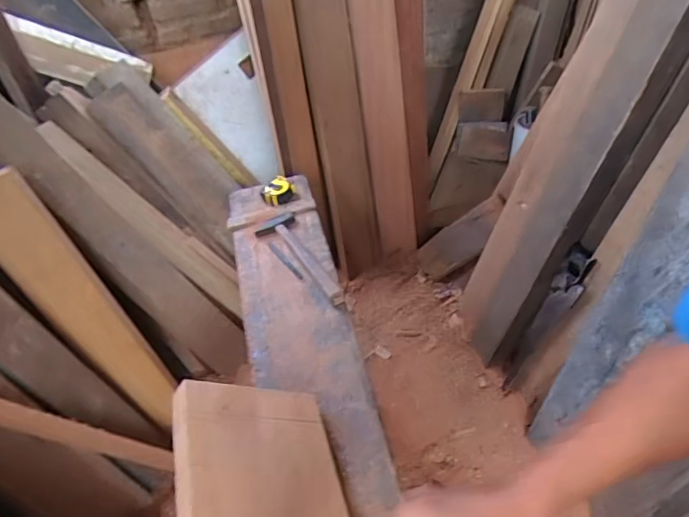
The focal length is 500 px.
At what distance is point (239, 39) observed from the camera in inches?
56.76

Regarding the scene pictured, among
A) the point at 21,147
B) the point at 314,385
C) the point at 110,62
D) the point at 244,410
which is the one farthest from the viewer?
the point at 110,62

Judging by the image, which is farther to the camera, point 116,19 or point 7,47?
point 116,19

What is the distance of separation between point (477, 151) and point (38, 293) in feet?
4.521

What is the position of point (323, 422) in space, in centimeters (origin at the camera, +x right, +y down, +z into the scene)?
(-2.9, 23.7, 72.4)

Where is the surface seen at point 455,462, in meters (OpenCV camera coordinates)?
(0.286, 0.523, 1.257)

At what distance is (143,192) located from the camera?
1.337 meters

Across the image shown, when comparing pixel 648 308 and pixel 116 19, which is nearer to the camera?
pixel 648 308

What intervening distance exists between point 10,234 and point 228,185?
0.656 metres

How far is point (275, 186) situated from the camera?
1109 mm

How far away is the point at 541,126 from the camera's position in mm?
1221

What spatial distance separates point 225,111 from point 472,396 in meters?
1.154

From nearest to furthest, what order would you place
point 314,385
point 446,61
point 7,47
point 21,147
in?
1. point 314,385
2. point 21,147
3. point 7,47
4. point 446,61

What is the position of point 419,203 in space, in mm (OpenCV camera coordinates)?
(299, -217, 1955)

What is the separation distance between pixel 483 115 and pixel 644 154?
2.683 feet

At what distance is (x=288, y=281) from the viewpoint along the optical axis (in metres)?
0.967

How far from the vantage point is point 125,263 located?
1.167 m

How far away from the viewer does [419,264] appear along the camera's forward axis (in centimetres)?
167.1

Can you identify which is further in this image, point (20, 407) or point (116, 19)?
point (116, 19)

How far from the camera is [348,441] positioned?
0.716 meters

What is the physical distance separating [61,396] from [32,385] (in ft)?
0.181

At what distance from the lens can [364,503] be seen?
652 mm

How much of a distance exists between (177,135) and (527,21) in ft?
4.253
